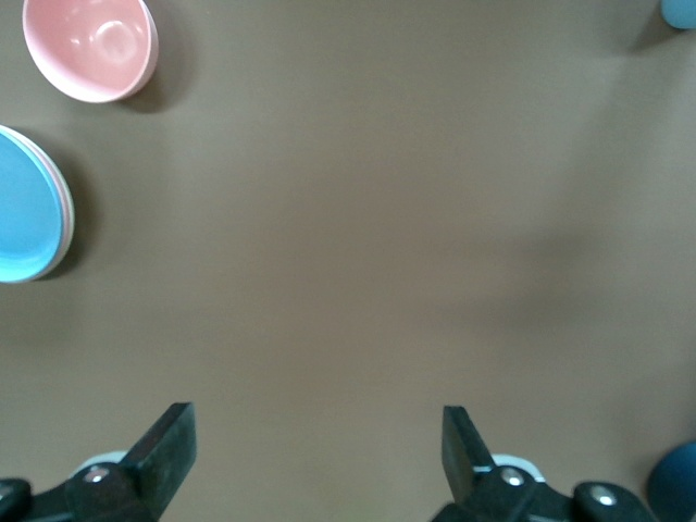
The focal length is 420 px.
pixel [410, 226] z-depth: 20 inches
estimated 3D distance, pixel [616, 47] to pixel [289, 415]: 24 inches
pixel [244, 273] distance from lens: 21 inches
